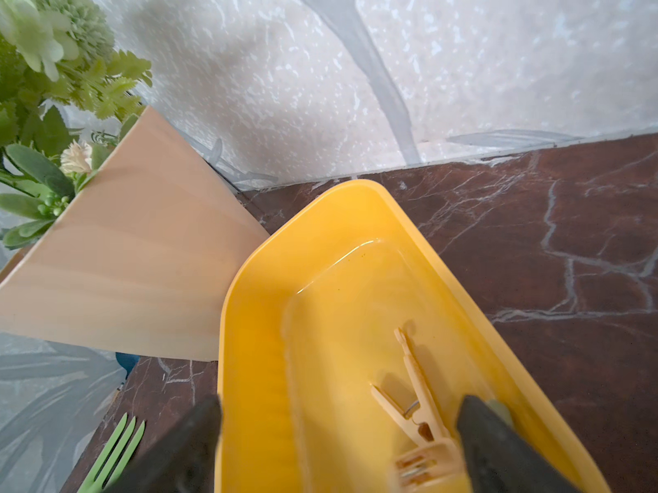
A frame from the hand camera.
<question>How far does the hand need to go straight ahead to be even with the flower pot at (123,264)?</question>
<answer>about 9.8 cm</answer>
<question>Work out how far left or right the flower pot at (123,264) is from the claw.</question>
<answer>14.5 cm to the left</answer>
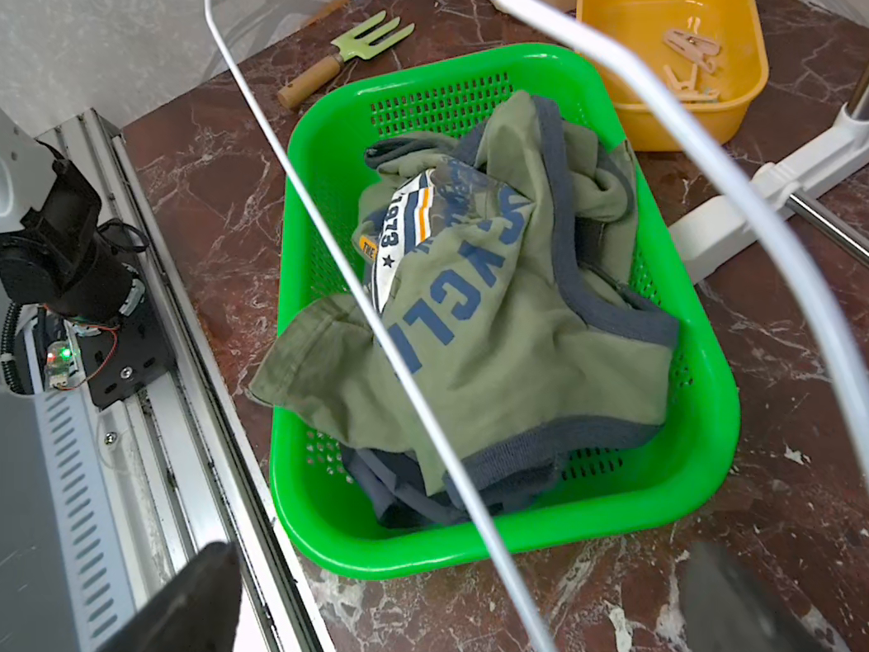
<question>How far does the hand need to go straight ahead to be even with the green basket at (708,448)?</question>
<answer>about 15.6 cm</answer>
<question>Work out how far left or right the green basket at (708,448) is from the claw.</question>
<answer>12.9 cm to the right</answer>
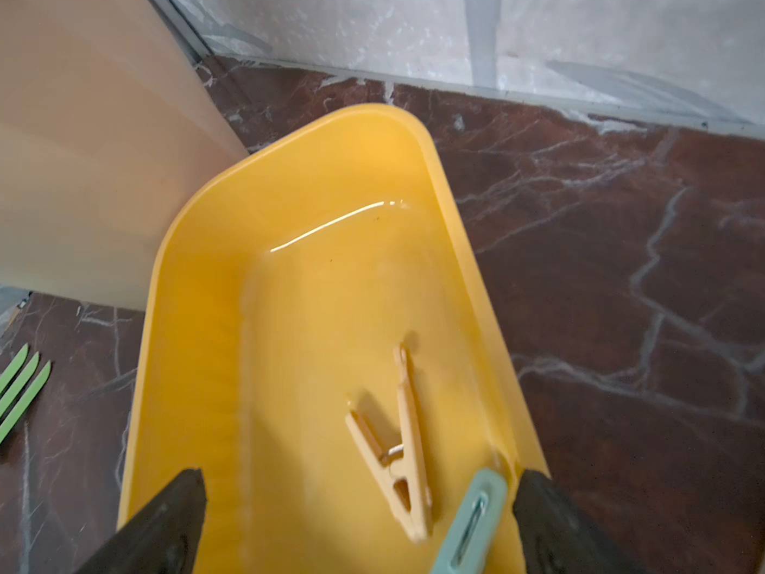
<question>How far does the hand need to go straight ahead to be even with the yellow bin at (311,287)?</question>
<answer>about 14.1 cm</answer>
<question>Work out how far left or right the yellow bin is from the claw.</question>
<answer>3.1 cm to the left</answer>
